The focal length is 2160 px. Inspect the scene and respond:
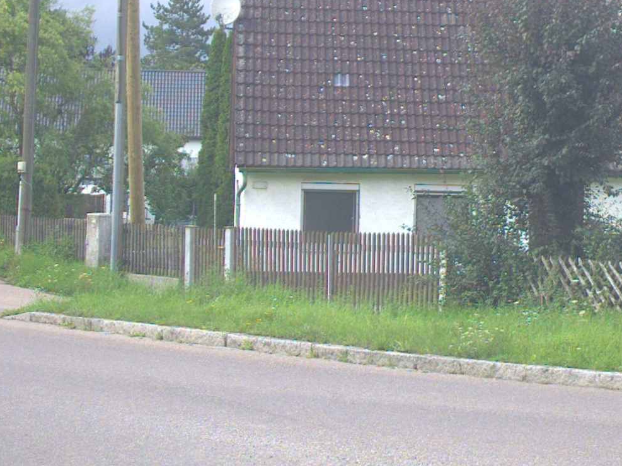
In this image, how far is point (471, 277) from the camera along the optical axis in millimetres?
26527

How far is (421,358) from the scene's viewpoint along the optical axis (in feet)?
57.1

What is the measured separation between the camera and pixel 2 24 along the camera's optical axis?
65.4 meters

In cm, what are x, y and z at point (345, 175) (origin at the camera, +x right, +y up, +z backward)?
(63, 105, -3940)

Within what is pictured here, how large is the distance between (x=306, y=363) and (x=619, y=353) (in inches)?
109

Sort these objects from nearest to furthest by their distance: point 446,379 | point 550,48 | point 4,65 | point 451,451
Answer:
point 451,451, point 446,379, point 550,48, point 4,65

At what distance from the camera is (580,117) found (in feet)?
82.9

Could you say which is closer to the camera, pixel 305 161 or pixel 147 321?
pixel 147 321

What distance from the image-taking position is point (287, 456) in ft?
39.0

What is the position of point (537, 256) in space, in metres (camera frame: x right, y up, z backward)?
(2.72, -0.28, -25.86)

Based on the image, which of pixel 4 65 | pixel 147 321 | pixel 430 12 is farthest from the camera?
pixel 4 65

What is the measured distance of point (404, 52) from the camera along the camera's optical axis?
4087 centimetres

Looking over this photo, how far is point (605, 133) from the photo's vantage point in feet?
82.3

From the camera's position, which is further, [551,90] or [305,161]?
[305,161]

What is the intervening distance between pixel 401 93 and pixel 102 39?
3126 centimetres

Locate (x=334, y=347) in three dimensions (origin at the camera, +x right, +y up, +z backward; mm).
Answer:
(201, -967, -18289)

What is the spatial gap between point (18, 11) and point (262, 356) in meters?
48.4

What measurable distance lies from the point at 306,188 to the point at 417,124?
94.0 inches

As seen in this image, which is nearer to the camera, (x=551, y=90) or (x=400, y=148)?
(x=551, y=90)

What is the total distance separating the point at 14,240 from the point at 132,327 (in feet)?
58.2

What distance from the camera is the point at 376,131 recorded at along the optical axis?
130 feet

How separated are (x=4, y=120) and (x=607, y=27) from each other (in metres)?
44.4

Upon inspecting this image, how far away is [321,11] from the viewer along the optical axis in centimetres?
4147
